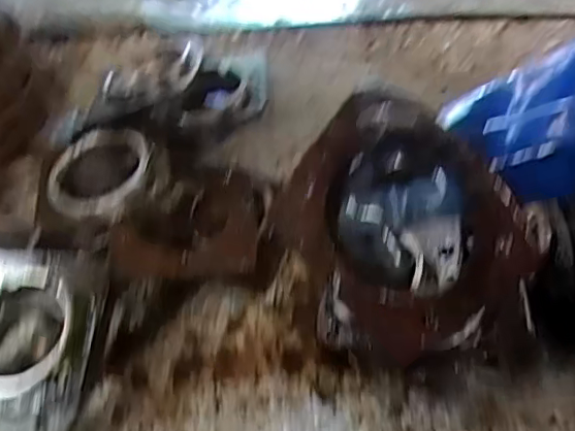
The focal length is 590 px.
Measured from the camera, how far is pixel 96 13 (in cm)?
94.0

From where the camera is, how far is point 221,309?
630mm

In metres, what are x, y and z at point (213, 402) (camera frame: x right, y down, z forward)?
(-0.071, 0.179, 0.566)

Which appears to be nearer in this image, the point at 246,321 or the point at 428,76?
the point at 246,321

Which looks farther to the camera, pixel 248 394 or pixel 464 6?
pixel 464 6

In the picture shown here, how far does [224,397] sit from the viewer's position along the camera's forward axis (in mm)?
573

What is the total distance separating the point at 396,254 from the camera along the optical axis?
0.43 meters

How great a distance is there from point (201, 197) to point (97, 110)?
0.16 m

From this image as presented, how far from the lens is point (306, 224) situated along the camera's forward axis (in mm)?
419

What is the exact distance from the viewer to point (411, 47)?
2.577 feet

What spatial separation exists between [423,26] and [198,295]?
1.511ft

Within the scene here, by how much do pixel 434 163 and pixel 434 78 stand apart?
436 millimetres

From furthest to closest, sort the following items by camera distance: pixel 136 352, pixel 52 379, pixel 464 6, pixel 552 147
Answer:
1. pixel 464 6
2. pixel 136 352
3. pixel 52 379
4. pixel 552 147

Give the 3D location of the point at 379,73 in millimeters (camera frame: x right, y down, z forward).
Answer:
(113, -175, 730)

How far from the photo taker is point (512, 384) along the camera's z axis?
21.58 inches

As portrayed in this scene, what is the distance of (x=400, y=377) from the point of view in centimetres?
57.4

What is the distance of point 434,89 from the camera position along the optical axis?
77.3 centimetres

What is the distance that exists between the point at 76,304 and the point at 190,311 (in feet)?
0.39

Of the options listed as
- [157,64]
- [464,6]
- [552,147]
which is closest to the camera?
[552,147]

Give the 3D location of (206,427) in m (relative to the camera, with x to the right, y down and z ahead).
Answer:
(-0.075, 0.199, 0.555)

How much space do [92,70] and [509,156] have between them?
637mm

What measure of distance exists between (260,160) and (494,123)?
42.3 cm

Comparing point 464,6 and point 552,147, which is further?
point 464,6
